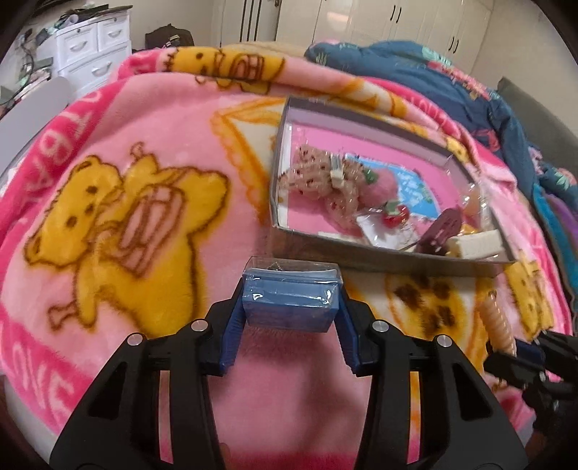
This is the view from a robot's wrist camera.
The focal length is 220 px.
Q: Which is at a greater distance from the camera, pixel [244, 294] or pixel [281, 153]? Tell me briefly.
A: The more distant is pixel [281, 153].
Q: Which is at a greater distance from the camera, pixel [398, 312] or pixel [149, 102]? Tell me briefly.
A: The more distant is pixel [149, 102].
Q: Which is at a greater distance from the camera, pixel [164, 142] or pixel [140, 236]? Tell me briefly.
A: The more distant is pixel [164, 142].
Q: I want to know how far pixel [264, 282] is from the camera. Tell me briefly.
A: Its depth is about 0.092 m.
